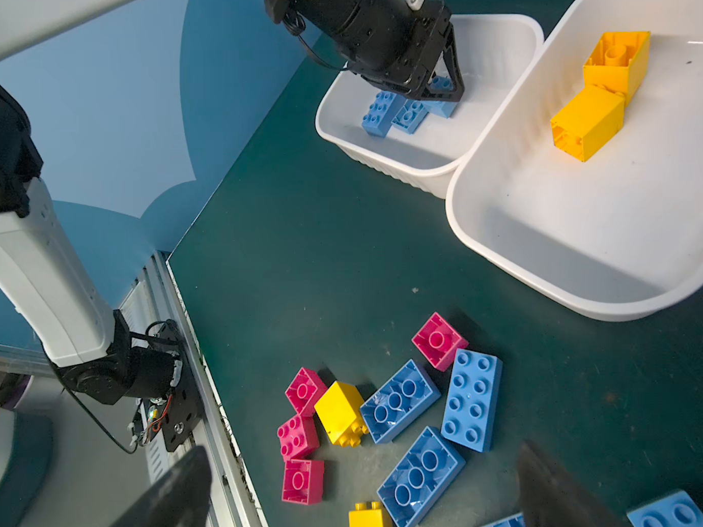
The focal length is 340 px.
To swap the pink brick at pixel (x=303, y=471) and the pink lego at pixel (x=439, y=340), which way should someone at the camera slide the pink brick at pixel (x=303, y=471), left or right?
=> right
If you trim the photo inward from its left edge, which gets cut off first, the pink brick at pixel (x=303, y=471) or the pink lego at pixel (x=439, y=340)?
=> the pink brick
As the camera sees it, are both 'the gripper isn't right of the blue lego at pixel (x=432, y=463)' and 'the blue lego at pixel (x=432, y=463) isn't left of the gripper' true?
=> yes
